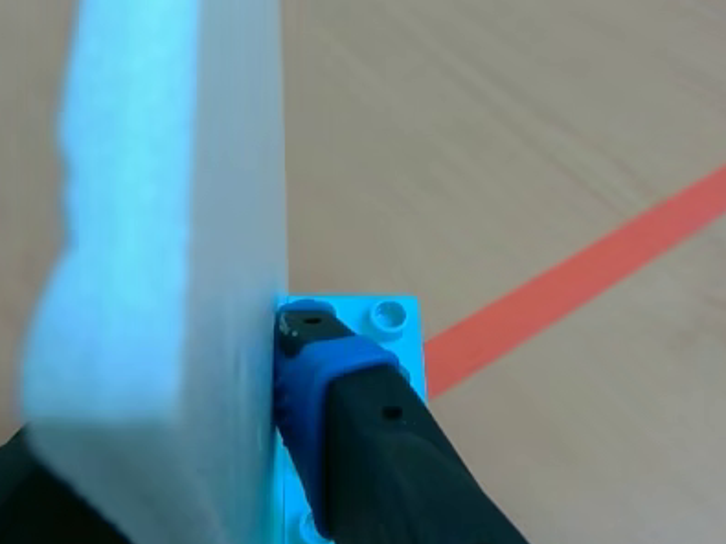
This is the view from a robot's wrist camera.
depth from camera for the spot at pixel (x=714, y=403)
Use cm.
In camera coordinates, the spot at pixel (x=714, y=403) has a depth of 26.0 cm.
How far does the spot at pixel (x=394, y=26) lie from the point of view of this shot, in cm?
The distance between the lens and the spot at pixel (x=394, y=26) is 41.0 cm.
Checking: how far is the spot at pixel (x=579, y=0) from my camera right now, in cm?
Looking through the camera, the spot at pixel (x=579, y=0) is about 44.4 cm away.
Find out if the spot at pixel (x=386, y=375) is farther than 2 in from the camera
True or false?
true
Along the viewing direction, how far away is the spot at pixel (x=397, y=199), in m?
The spot at pixel (x=397, y=199) has a depth from the camera of 0.317 m.
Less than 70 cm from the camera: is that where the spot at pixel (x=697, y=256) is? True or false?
true
